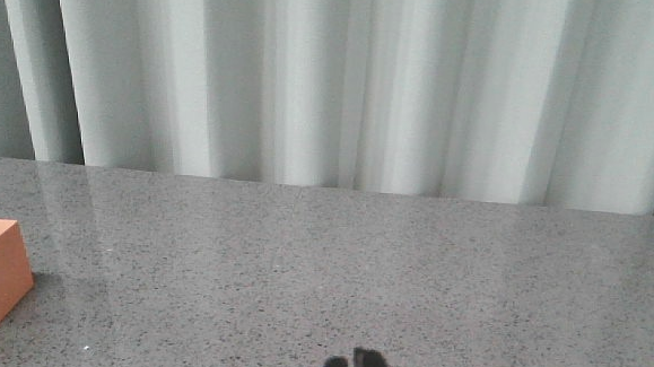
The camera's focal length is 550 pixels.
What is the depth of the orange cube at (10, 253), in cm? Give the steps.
True span ≈ 7.0 cm
Endpoints: (10, 220), (10, 309)
Apparent span = 309 - 220 = 89 px
Distance from the camera = focal length × true span / apparent span = 550 × 7.0 / 89 = 43.3 cm
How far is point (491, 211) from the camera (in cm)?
67.8
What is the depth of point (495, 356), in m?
0.44
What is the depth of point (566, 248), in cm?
60.5
